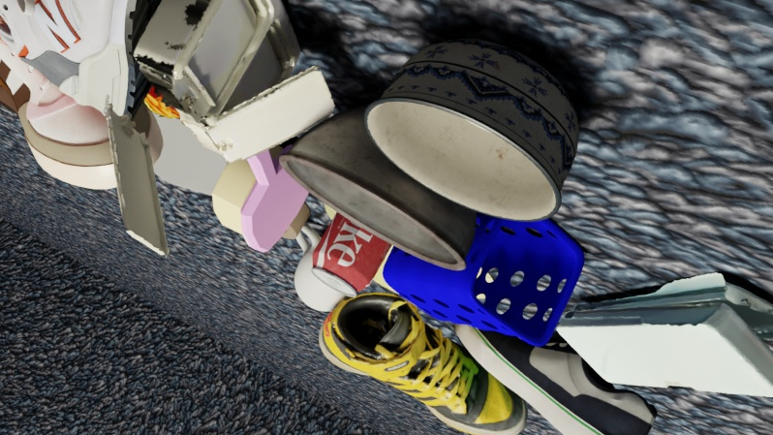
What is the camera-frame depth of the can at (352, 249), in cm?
73.9
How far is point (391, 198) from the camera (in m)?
0.577
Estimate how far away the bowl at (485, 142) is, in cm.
49.2
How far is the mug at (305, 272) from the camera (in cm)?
98.3
